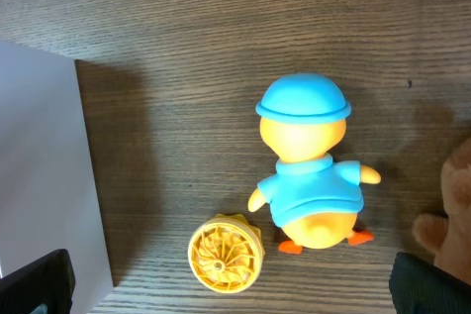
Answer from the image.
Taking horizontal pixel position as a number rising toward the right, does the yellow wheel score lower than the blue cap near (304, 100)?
Yes
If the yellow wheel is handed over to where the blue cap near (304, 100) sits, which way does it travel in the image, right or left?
Right
